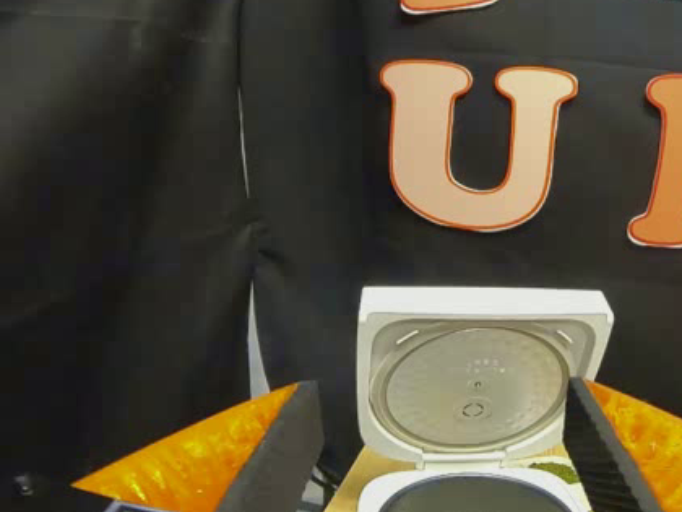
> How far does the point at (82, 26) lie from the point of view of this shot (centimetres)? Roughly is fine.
57 centimetres.
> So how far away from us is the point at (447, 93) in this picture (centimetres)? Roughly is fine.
80 centimetres.
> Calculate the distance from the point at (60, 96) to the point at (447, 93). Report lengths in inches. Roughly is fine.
23 inches.
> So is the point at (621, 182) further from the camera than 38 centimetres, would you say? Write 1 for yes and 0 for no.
1
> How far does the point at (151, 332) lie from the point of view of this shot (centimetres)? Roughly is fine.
80 centimetres.
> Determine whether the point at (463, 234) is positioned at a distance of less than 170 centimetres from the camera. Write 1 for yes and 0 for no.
1
